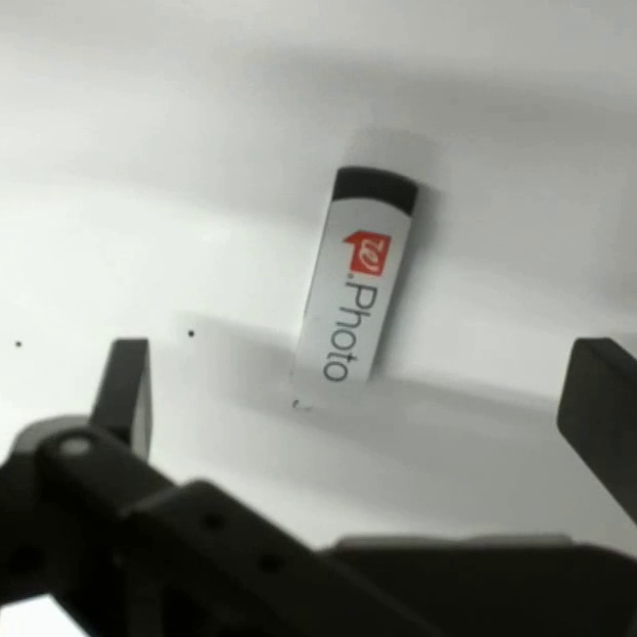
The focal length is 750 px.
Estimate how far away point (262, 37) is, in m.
0.165
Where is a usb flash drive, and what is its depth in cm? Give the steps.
Location: (358, 283)
Opposite edges: (330, 389), (380, 169)
Apparent size = √((380 - 330)² + (389 - 169)²) = 226 px
Physical size ≈ 5.6 cm
Distance = focal length · physical size / apparent size = 750 · 5.6 / 226 = 18.6 cm
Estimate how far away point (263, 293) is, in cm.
18.7
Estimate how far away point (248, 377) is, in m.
0.196
